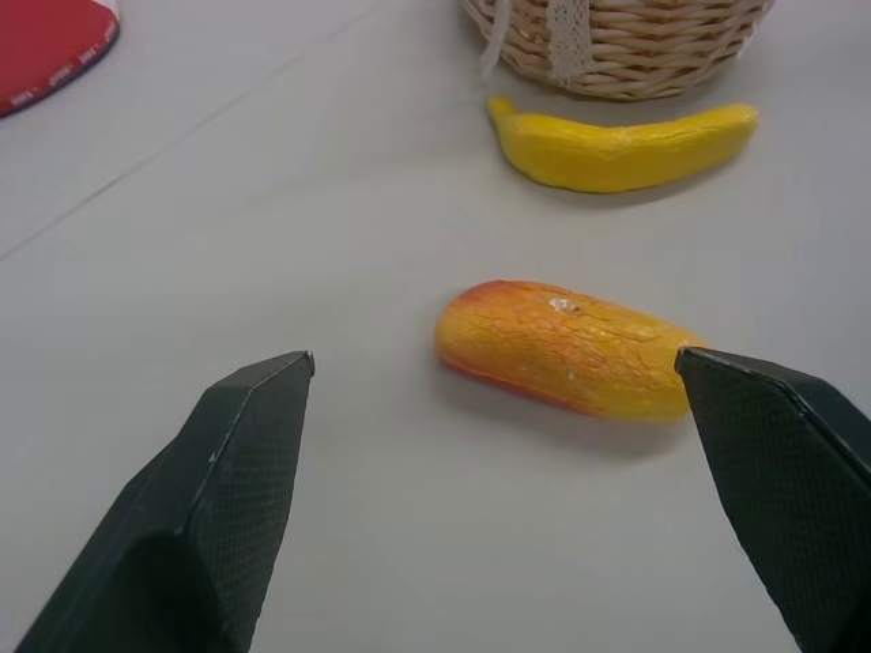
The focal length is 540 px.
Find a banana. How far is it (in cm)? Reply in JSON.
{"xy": [561, 153], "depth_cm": 26.5}
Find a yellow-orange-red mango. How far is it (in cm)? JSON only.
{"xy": [594, 357], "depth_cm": 19.3}
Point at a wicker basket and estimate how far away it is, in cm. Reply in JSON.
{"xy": [655, 48], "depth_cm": 27.5}
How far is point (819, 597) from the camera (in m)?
0.06
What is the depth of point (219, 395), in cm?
7.2
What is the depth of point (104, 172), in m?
0.31
